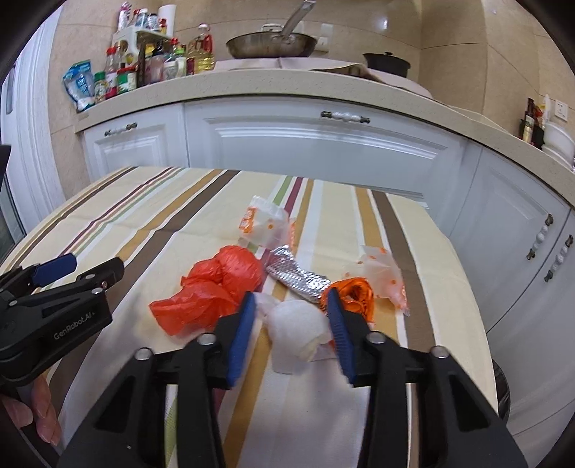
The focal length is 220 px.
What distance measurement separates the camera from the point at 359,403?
0.11 m

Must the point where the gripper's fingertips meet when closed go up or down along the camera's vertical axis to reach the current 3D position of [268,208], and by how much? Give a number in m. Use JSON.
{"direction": "up", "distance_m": 0.069}

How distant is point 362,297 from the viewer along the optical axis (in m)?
0.15

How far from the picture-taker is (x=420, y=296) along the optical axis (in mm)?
188

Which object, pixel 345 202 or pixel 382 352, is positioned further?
pixel 345 202

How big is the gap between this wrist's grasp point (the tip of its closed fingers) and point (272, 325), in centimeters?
2.0

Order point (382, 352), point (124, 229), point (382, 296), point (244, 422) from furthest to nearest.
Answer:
point (124, 229) > point (382, 296) > point (244, 422) > point (382, 352)

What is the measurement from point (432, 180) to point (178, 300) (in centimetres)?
70.2

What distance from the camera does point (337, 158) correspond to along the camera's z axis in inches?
20.53

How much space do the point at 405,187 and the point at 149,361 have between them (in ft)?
2.22

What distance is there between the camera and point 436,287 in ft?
0.65

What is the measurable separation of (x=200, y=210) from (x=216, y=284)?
0.600 ft

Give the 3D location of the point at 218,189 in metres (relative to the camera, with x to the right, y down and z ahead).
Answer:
(-0.120, -0.087, 0.348)

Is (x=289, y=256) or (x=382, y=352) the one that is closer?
(x=382, y=352)

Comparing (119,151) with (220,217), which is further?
(119,151)

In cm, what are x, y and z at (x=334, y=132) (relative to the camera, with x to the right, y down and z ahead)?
(10.6, -26.4, 48.0)

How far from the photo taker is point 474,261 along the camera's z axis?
0.48 m

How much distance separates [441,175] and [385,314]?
595 mm

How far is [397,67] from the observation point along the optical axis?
53.1 centimetres

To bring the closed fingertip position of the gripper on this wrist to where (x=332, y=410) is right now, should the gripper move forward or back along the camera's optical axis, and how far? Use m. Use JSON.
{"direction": "back", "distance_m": 0.020}

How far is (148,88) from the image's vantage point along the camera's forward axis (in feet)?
1.16

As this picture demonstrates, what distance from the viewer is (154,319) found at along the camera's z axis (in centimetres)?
15.2

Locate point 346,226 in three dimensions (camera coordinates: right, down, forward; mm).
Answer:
(72, -21, 280)

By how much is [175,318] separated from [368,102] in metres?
0.54

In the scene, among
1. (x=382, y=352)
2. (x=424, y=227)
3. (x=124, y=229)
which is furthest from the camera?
(x=424, y=227)

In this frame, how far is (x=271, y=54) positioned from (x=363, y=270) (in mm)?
693

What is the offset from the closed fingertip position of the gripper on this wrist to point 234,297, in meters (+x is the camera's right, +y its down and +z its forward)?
(-0.042, 0.003, 0.022)
